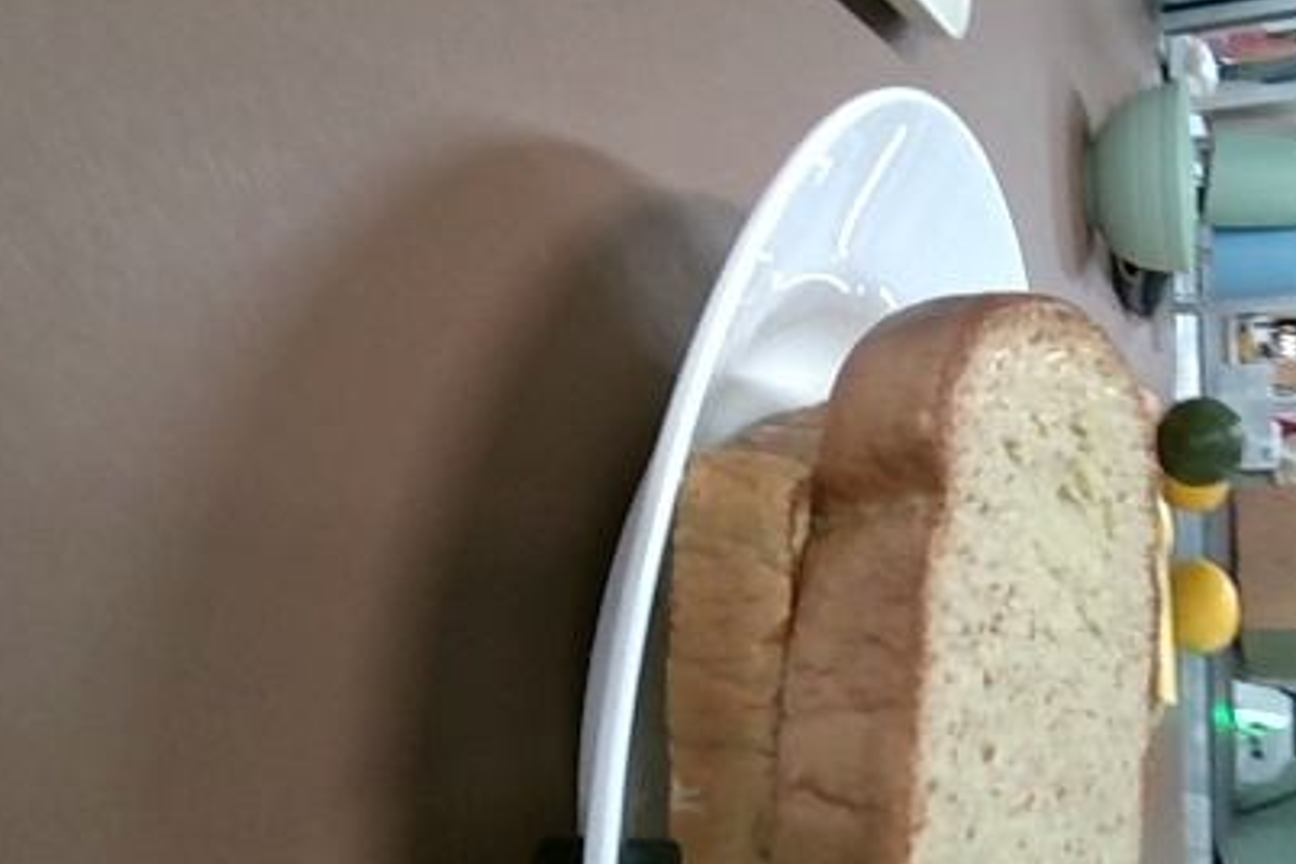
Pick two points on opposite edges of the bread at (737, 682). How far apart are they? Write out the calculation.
Real size ≈ 1.5 cm
Edge pixels: (669, 676), (782, 687)
Size in the image = √((782 − 669)² + (687 − 676)²) = 114 px
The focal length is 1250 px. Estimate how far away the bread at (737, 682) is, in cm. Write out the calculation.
Depth = focal length × real size ÷ size in the image = 1250 × 1.5 ÷ 114 = 16.4 cm
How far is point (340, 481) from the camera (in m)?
0.15
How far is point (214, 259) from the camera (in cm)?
13.0
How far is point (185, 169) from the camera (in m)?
0.13
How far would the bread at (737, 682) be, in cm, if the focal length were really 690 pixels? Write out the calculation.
Depth = focal length × real size ÷ size in the image = 690 × 1.5 ÷ 114 = 9.1 cm
